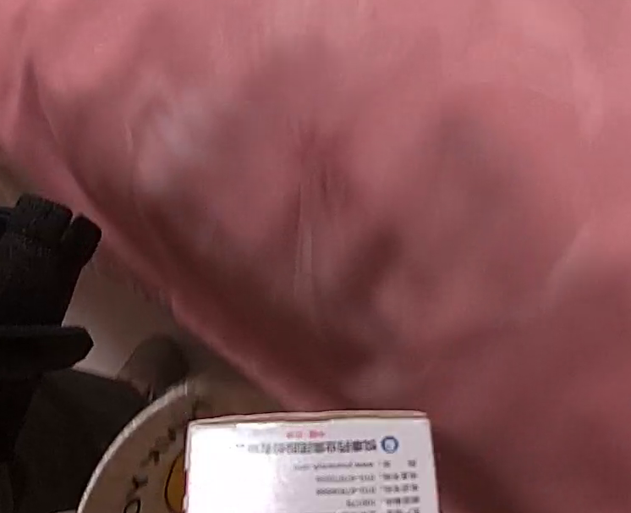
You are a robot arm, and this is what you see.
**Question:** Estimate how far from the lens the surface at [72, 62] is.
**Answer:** The photo places the surface at [72, 62] at a depth of 19.5cm.

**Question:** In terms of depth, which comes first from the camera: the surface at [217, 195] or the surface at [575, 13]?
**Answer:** In the depth comparison of the surface at [217, 195] and the surface at [575, 13], the closer one is the surface at [575, 13].

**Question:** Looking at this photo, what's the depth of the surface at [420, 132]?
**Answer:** The distance between the lens and the surface at [420, 132] is 13.3cm.

